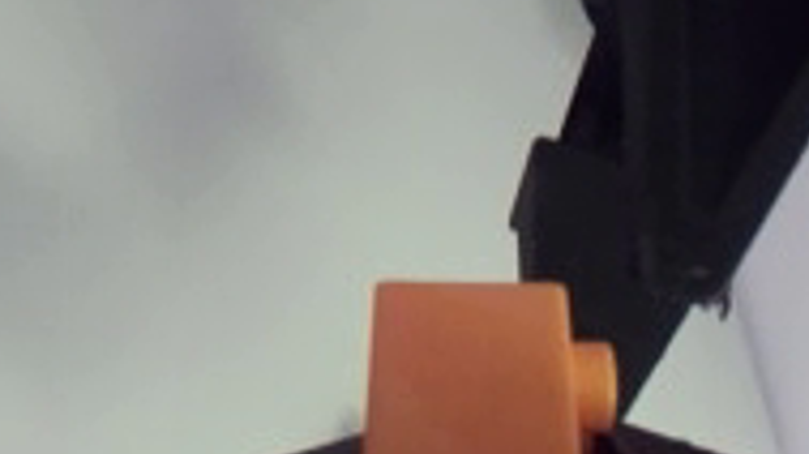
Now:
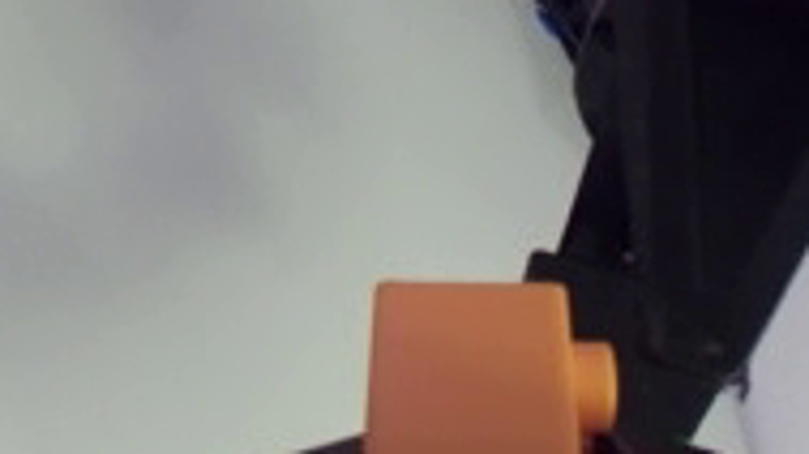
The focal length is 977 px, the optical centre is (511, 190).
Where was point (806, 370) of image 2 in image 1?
[798, 306]
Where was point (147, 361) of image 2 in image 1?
[148, 286]
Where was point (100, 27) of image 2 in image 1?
out of view
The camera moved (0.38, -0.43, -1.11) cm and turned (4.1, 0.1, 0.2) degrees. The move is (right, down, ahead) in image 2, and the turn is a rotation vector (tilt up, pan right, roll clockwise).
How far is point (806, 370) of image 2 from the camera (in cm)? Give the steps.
In image 1: (798, 306)
Lens distortion: too large to triangulate
Estimated depth: about 86.8 cm
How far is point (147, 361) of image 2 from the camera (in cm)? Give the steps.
In image 1: (148, 286)
Lens distortion: too large to triangulate
Estimated depth: about 27.6 cm
